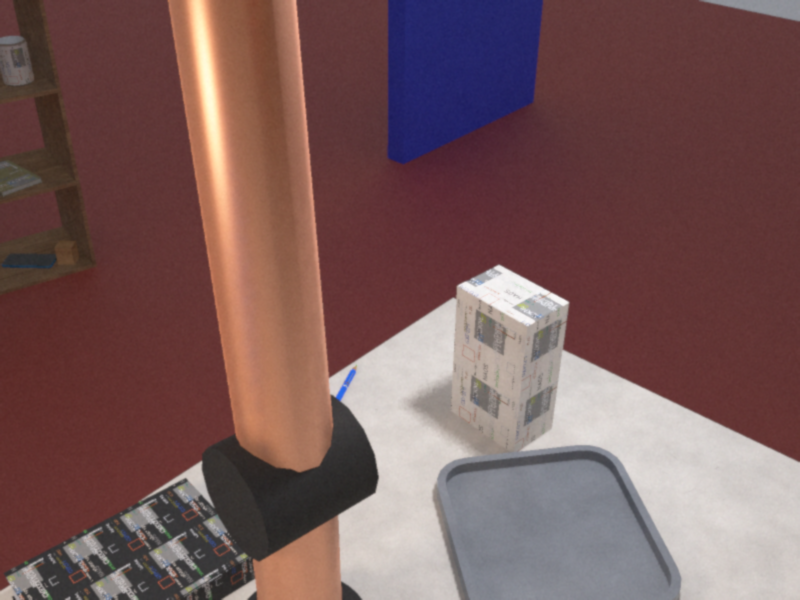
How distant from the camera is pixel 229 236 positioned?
1.642 feet

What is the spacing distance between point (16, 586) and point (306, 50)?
376.5 centimetres

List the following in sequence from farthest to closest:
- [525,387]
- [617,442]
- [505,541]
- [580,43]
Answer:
[580,43]
[617,442]
[525,387]
[505,541]

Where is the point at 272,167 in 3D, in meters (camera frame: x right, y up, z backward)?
(-0.067, 0.070, -0.482)

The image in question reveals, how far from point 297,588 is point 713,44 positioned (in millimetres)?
4294

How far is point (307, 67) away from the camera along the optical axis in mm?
4053

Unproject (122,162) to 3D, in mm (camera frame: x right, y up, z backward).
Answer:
(-974, 483, -3221)

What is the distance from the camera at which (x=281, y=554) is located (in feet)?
2.045

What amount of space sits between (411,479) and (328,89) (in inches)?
123.42

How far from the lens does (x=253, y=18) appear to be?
44.2cm

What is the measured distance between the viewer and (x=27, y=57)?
91.99 inches

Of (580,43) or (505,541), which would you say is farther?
(580,43)

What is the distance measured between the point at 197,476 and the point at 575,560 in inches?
14.48

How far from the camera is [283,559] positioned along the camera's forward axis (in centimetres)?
62.6

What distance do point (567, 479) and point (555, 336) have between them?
0.463 feet

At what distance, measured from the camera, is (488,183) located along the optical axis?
311.2 centimetres

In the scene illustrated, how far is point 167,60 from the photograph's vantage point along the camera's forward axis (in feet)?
13.488

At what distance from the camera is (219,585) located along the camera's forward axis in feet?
2.511

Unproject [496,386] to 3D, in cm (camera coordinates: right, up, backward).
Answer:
(9.5, -8.5, -90.6)

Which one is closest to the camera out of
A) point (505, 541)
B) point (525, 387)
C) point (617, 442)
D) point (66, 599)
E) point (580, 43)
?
point (66, 599)

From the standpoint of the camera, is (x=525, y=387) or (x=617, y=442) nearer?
(x=525, y=387)

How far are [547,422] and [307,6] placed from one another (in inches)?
168.64
